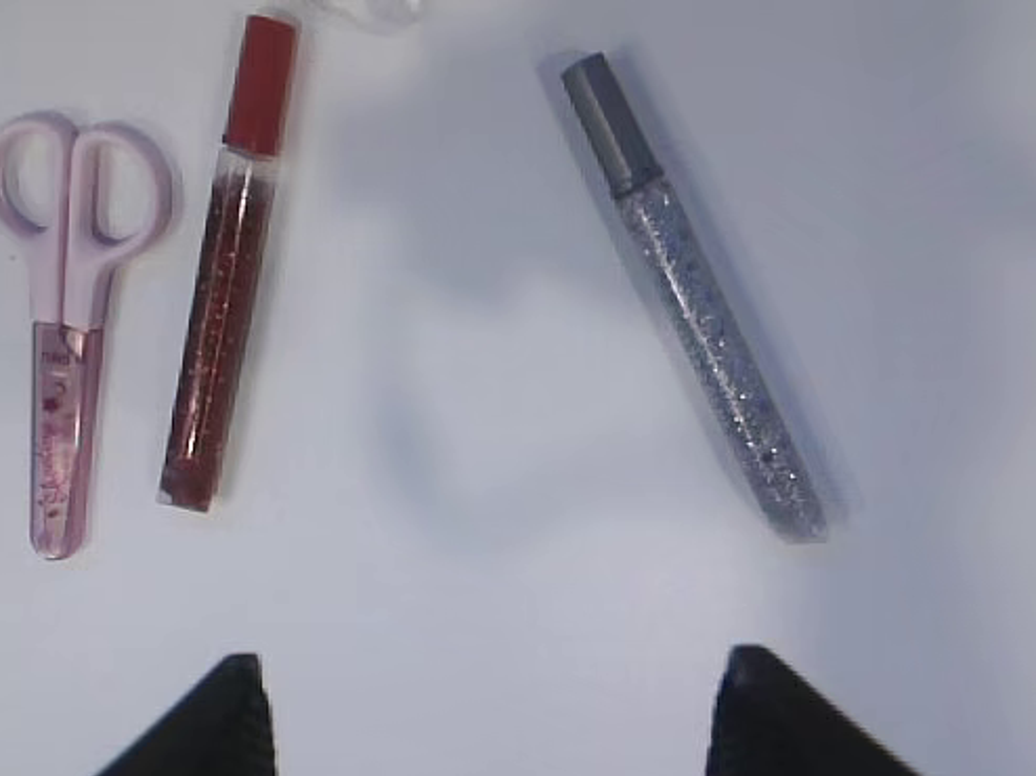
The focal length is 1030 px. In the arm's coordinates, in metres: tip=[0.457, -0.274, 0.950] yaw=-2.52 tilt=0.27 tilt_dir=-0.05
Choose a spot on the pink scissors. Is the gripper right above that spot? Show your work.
Pink scissors: pixel (74, 261)
Going straight down, the gripper lands at: (597, 408)
Offset right in the picture ≈ -0.142 m
Offset up in the picture ≈ 0.035 m
Picture right, in the arm's axes = (cos(yaw), sin(yaw)) = (cos(-2.52), sin(-2.52)) = (-0.813, -0.582)
Picture up, in the arm's axes = (-sin(yaw), cos(yaw)) = (0.582, -0.813)
Move = offset right * picture right + offset up * picture up = -0.142 * (-0.813, -0.582) + 0.035 * (0.582, -0.813) = (0.136, 0.054) m
New position = tip + move = (0.457, -0.274) + (0.136, 0.054) = (0.593, -0.220) m
Distance to move = sqrt(0.136^2 + 0.054^2) = 0.146 m
Lined up (within 0.02 m)? 0.146 >= 0.02, so no
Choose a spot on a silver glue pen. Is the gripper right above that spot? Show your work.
Silver glue pen: pixel (655, 221)
Going straight down, the gripper lands at: (597, 408)
Offset right in the picture ≈ 0.013 m
Offset up in the picture ≈ 0.047 m
Picture right, in the arm's axes = (cos(yaw), sin(yaw)) = (cos(-2.52), sin(-2.52)) = (-0.813, -0.582)
Picture up, in the arm's axes = (-sin(yaw), cos(yaw)) = (0.582, -0.813)
Move = offset right * picture right + offset up * picture up = 0.013 * (-0.813, -0.582) + 0.047 * (0.582, -0.813) = (0.017, -0.046) m
New position = tip + move = (0.457, -0.274) + (0.017, -0.046) = (0.474, -0.320) m
Distance to move = sqrt(0.017^2 + (-0.046)^2) = 0.049 m
Lined up (within 0.02 m)? 0.049 >= 0.02, so no
